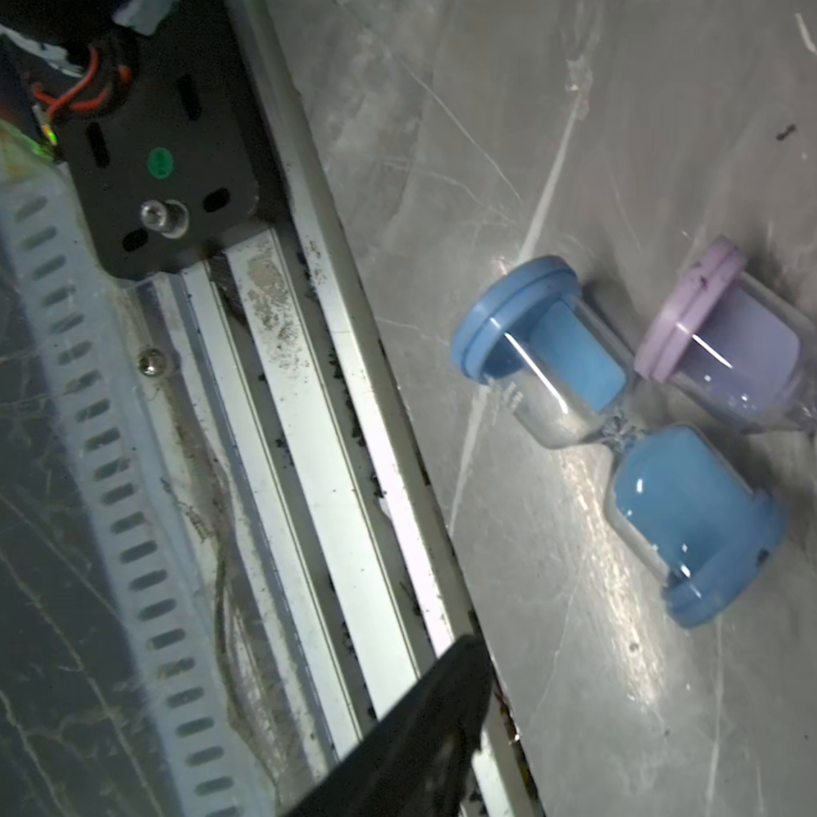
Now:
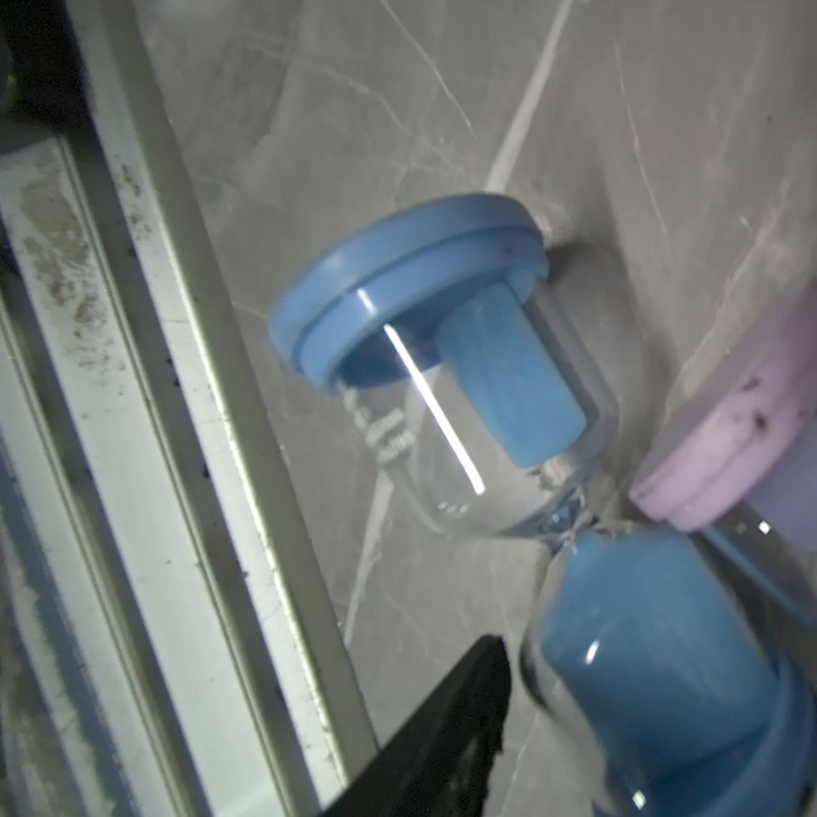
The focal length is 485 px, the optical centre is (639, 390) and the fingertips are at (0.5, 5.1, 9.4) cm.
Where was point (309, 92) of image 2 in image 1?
[421, 186]
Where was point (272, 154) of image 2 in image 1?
[399, 225]
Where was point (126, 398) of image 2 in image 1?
[308, 384]
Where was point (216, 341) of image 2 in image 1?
[364, 342]
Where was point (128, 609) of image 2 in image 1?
[306, 526]
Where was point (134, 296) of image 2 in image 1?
[314, 320]
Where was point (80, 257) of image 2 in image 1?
[282, 298]
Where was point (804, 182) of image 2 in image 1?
[718, 207]
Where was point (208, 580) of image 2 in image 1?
[359, 500]
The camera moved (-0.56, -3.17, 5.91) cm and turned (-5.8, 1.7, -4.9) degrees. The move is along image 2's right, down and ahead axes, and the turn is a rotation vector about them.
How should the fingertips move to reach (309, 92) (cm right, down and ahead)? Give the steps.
Match in image 1: (421, 186)
Lens distortion: small
Corrected for the turn = (421, 186) rotated by (5.8, -1.7, 4.9) degrees = (413, 102)
Shift in x = 413 - 309 = 104 px
Pixels from centre = 413 - 639 = -226 px
Depth = (focal length * move right - pixels from centre * move ahead) / shift = (485 * (-0.56) - (-226) * 5.91) / 104 = (-271.6 - (-1335.66)) / 104 = 1064.06 / 104 = 10.2 cm
Right of the camera ≈ -7.0 cm
Down from the camera ≈ -5.8 cm
From the fingertips = (right, down, depth) - fingertips = (-7.0, -5.8, 10.2) - (0.5, 5.1, 9.4) = (-7.5, -10.9, 0.8) cm
Between the fingers? no
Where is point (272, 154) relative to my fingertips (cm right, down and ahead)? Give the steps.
Match in image 1: (399, 225)
Lens distortion: small
Corrected for the turn = (399, 225) rotated by (5.8, -1.7, 4.9) degrees = (388, 143)
Shift in x = 388 - 272 = 116 px
Pixels from centre = 388 - 639 = -251 px
Depth = (focal length * move right - pixels from centre * move ahead) / shift = (485 * (-0.56) - (-251) * 5.91) / 116 = (-271.6 - (-1483.41)) / 116 = 1211.81 / 116 = 10.4 cm
Right of the camera ≈ -7.9 cm
Down from the camera ≈ -4.7 cm
From the fingertips = (right, down, depth) - fingertips = (-7.9, -4.7, 10.4) - (0.5, 5.1, 9.4) = (-8.4, -9.8, 1.0) cm
Between the fingers? no
